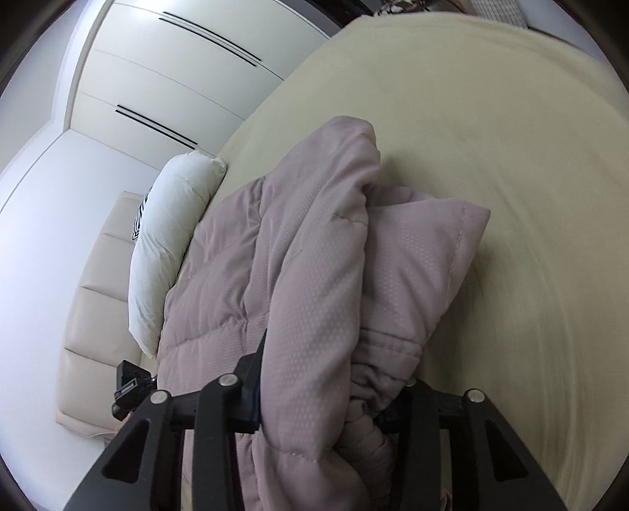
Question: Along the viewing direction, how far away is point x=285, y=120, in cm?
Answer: 51.5 centimetres

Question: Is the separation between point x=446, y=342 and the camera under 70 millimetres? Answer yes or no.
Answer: no

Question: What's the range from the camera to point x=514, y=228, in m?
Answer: 0.101 metres

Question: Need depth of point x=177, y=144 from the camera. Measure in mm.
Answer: 1650 millimetres

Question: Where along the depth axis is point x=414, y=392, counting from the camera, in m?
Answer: 0.070 metres

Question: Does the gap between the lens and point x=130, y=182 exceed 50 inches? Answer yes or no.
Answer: yes

